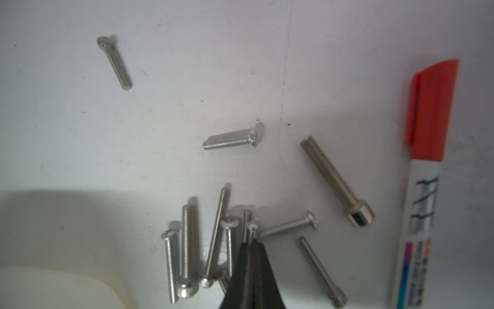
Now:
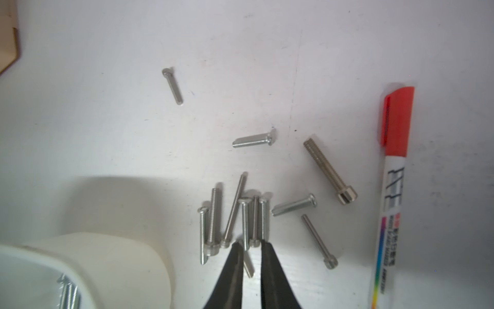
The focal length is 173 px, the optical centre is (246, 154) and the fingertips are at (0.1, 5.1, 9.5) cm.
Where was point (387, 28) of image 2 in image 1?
out of view
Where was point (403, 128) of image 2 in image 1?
[440, 121]
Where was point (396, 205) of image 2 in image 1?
[426, 227]
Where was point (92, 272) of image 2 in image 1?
out of view
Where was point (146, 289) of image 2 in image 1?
out of view
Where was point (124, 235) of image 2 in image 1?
[69, 266]
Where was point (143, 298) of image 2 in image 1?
out of view
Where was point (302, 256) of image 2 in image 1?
[300, 290]
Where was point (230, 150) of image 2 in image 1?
[201, 152]
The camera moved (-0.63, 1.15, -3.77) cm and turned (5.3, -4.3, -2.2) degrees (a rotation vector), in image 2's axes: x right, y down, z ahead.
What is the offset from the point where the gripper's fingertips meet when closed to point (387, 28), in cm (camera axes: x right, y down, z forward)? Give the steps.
In image 1: out of view, so can't triangulate
Depth by eye ≈ 12.3 cm
Right of the camera ≈ 10.0 cm
Down from the camera ≈ -8.3 cm
Offset = (right, down, depth) - fingertips = (10.0, -8.3, 12.3) - (0.1, 5.1, 9.5) = (9.9, -13.4, 2.8) cm
Between the fingers? no
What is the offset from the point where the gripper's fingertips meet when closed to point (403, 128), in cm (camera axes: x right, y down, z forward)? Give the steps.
In image 1: (440, 121)
Lens distortion: small
Corrected for the turn = (440, 121) rotated by (-5.3, 4.3, 2.2) degrees = (470, 143)
Parallax in x = 470 - 403 = 67 px
Pixels from centre = 470 - 246 = 224 px
Depth = (focal length · move right - pixels from centre · move ahead) / parallax = (173 · (-0.63) - 224 · (-3.77)) / 67 = (-108.99 - (-844.48)) / 67 = 735.49 / 67 = 11.0 cm
Right of the camera ≈ 9.9 cm
Down from the camera ≈ -1.5 cm
Offset = (right, down, depth) - fingertips = (9.9, -1.5, 11.0) - (0.1, 5.1, 9.5) = (9.8, -6.6, 1.5) cm
Between the fingers? no
